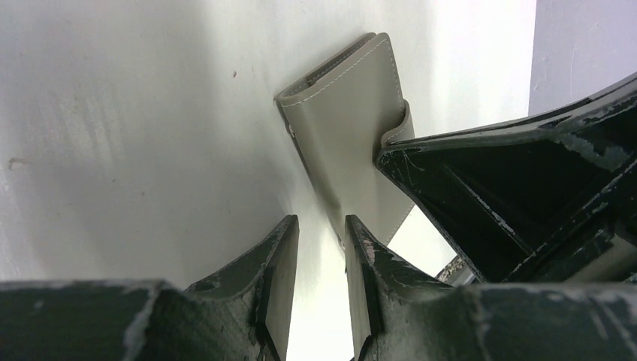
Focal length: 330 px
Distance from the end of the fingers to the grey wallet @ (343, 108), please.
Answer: About 2.1 in.
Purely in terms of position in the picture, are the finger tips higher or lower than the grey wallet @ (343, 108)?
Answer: Lower.
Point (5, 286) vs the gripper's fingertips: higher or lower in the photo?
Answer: Lower.
